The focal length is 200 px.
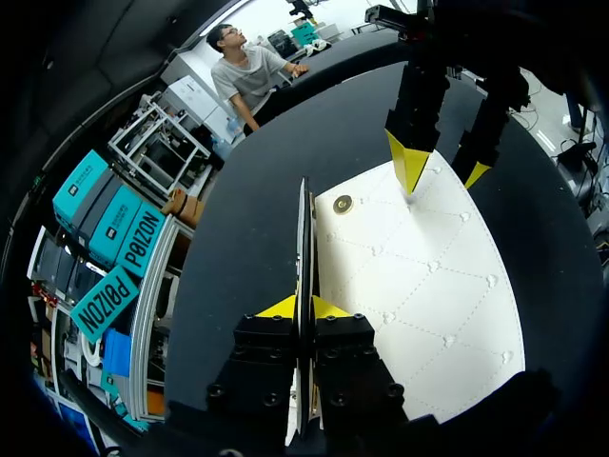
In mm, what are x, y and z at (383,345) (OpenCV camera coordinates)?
(62, 91, 127)

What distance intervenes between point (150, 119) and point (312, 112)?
3582 millimetres

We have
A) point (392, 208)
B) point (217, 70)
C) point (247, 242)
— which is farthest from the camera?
point (217, 70)

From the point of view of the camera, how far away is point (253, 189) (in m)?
0.39

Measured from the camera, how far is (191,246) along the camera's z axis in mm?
434

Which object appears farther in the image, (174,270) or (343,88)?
(174,270)

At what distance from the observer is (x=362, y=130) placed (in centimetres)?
29.9

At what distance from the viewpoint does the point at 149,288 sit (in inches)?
24.54

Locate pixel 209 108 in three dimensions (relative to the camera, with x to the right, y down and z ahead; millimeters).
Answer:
(-1963, -2466, 3332)

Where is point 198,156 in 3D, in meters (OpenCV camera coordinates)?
(-1.933, -1.278, 3.165)

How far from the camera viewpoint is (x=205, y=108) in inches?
126.09

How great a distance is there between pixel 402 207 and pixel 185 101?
418.7cm

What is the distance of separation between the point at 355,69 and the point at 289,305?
0.99m

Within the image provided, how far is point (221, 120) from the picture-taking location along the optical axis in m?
3.55

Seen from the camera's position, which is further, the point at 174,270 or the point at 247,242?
the point at 174,270

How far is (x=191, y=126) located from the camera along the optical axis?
2.98 m

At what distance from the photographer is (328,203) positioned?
0.792 feet

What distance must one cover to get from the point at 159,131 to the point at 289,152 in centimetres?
353.8

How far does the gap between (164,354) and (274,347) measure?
4.460 feet

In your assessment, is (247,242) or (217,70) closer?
(247,242)

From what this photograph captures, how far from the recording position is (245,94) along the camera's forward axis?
112.9cm

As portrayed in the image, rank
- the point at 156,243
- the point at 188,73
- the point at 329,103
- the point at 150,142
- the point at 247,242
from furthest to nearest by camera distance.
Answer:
the point at 188,73 → the point at 150,142 → the point at 156,243 → the point at 329,103 → the point at 247,242

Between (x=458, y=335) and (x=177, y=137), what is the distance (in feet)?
12.89
